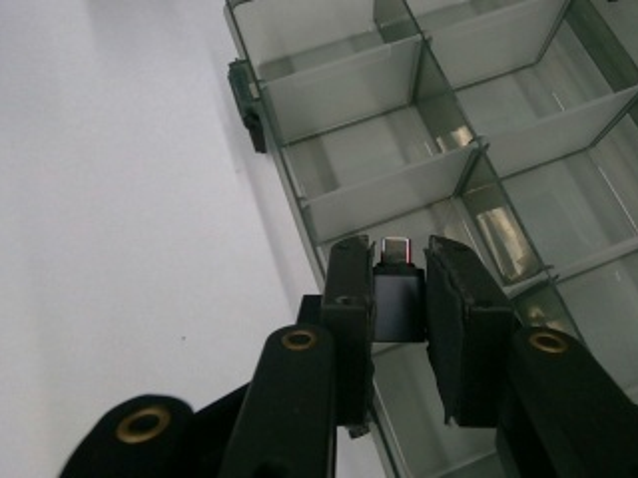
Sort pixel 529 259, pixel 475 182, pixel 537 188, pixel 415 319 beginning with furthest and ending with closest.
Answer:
pixel 537 188, pixel 475 182, pixel 529 259, pixel 415 319

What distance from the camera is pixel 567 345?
0.205 ft

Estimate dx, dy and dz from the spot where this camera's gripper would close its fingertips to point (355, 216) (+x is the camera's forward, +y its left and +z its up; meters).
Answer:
(0.053, 0.004, 0.015)

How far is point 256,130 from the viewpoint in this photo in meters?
0.17

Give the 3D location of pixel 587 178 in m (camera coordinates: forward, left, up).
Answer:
(0.175, -0.114, 0.026)

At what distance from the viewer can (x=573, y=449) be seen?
0.04 metres

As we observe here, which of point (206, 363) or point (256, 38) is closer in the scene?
point (206, 363)

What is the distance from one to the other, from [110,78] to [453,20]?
0.558 ft

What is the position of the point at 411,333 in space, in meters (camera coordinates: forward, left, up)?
(0.090, -0.020, -0.020)

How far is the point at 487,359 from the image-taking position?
2.65 inches

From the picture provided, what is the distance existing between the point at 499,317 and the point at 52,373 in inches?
6.88

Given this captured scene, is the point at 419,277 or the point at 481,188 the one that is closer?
the point at 419,277

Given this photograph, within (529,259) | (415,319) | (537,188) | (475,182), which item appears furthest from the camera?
(537,188)

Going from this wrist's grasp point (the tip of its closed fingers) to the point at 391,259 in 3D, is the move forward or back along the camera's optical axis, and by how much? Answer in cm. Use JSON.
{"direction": "back", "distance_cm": 1.8}

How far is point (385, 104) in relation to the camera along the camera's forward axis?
18.8 cm

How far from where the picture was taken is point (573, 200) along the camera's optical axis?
0.567ft

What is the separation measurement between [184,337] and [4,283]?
0.266 ft

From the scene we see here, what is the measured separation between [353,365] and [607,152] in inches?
6.72

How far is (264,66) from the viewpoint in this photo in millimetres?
208

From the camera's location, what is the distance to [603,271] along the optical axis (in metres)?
0.16

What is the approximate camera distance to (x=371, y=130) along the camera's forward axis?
0.632 ft

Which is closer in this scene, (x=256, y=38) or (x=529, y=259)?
(x=529, y=259)

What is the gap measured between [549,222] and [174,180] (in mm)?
161

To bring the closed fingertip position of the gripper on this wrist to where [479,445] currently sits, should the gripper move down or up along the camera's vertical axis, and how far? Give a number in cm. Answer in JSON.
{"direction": "down", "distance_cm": 6.7}

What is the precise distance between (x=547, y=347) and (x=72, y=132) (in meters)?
0.22

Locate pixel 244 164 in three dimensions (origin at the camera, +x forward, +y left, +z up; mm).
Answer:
(196, 33, 33)

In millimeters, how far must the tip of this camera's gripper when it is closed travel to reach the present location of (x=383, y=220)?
68
